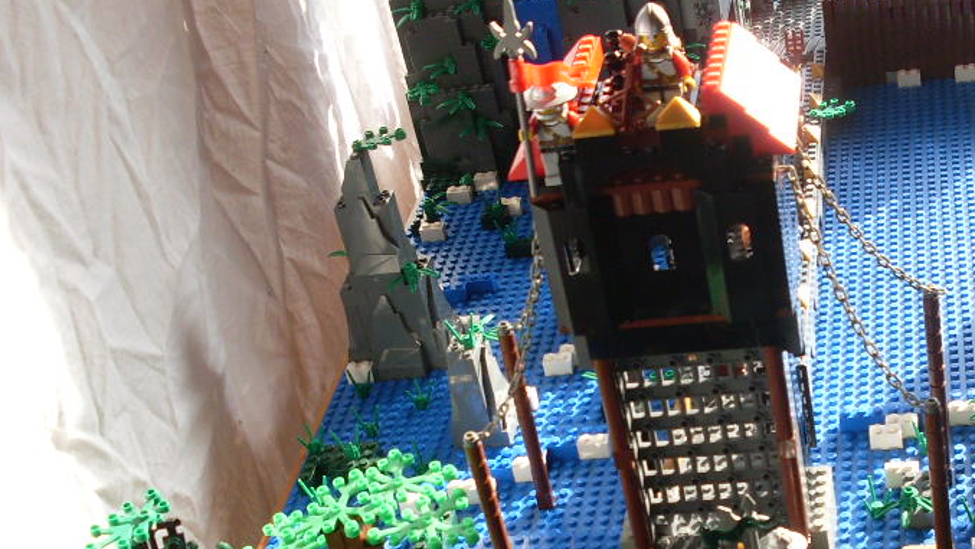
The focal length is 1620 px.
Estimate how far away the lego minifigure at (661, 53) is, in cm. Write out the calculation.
Edges: (654, 2), (668, 112)
Physical size ≈ 4.4 cm
Apparent size = √((668 - 654)² + (112 - 2)²) = 111 px
Distance = focal length · physical size / apparent size = 1620 · 4.4 / 111 = 64.2 cm
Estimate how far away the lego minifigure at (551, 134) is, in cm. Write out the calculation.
Edges: (542, 85), (559, 185)
Physical size ≈ 4.0 cm
Apparent size = √((559 - 542)² + (185 - 85)²) = 101 px
Distance = focal length · physical size / apparent size = 1620 · 4.0 / 101 = 64.2 cm
